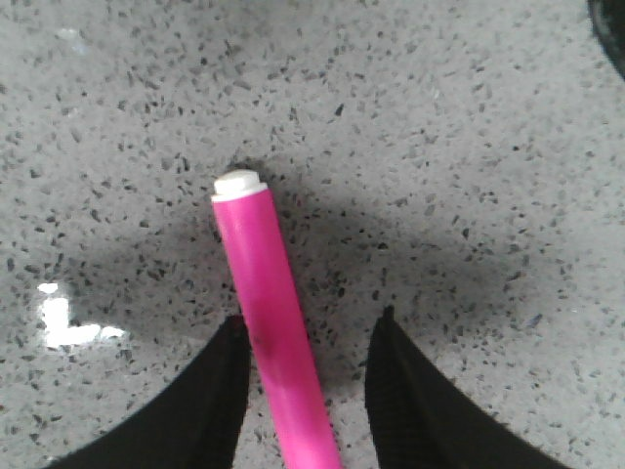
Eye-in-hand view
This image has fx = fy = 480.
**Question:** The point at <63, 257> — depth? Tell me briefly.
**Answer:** The point at <63, 257> sits 0.133 metres from the camera.

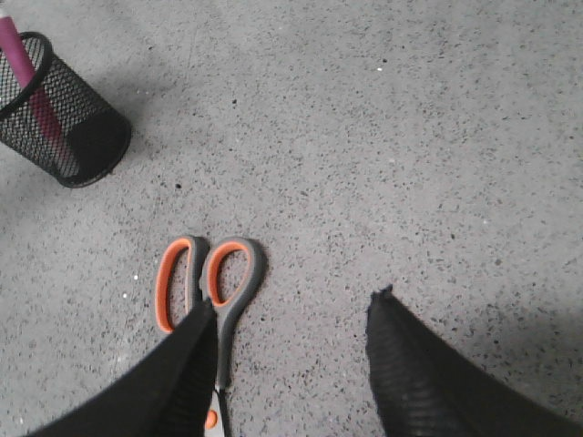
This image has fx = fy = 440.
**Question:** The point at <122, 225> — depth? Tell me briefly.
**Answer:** The point at <122, 225> sits 0.351 metres from the camera.

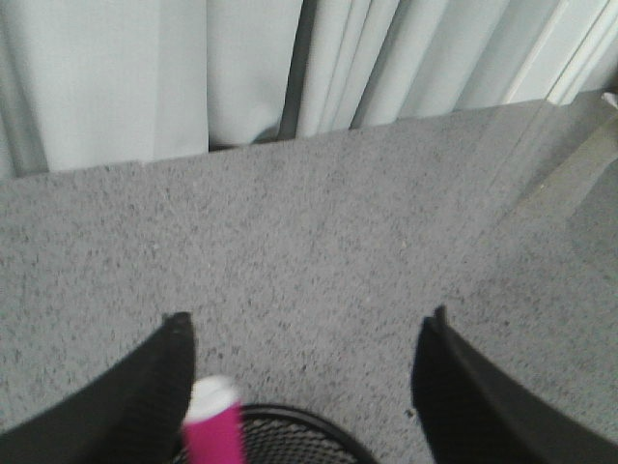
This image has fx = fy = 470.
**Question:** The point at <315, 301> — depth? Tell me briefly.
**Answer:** The point at <315, 301> sits 0.325 metres from the camera.

